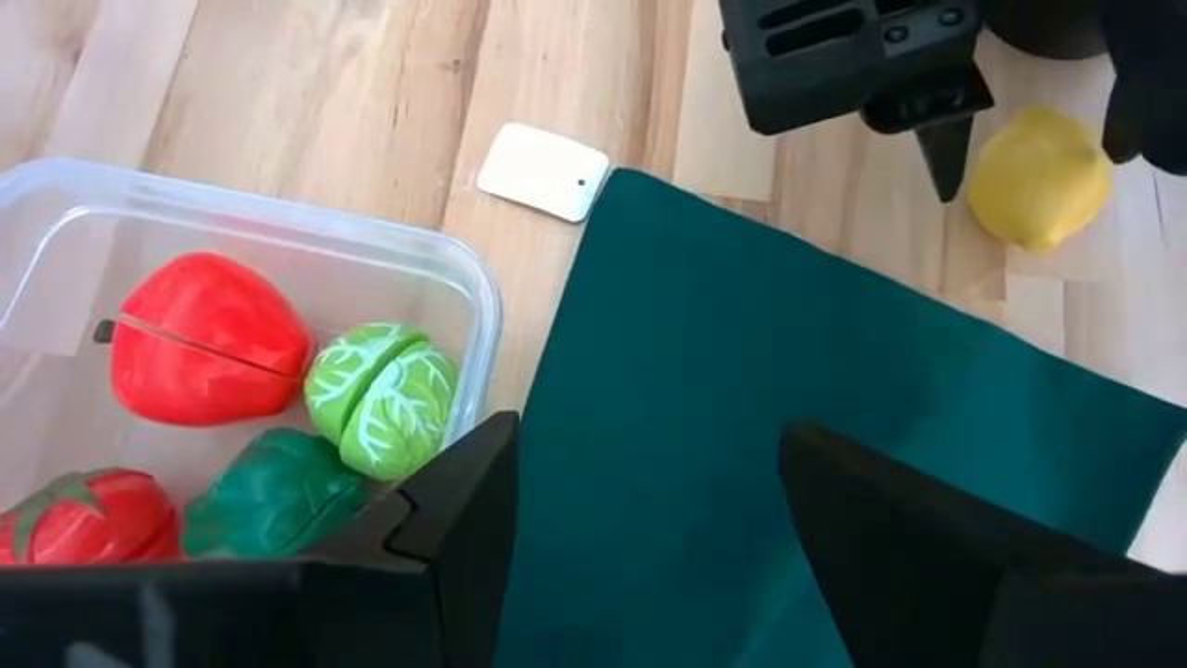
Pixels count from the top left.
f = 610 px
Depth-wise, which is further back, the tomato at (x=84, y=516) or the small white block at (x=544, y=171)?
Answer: small white block
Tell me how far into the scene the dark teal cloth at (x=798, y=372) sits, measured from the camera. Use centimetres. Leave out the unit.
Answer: 23
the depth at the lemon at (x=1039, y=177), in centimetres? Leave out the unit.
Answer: 22
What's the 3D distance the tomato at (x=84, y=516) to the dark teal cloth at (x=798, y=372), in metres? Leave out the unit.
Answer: 0.24
